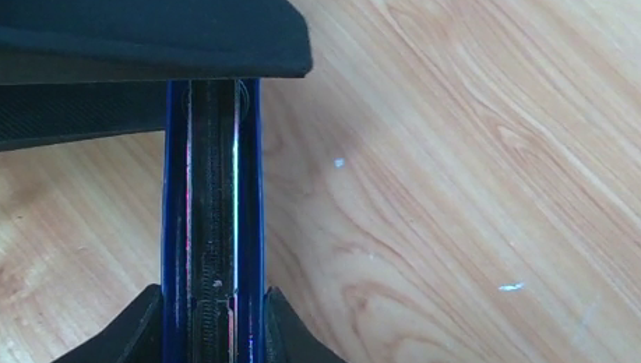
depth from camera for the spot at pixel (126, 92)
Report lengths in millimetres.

181 millimetres.

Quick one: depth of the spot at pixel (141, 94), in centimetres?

18 centimetres.

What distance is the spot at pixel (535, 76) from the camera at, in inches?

8 inches.

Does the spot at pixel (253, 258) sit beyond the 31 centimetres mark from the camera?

No.

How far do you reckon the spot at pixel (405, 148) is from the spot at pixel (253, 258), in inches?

3 inches.

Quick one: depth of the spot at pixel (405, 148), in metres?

0.20 metres.

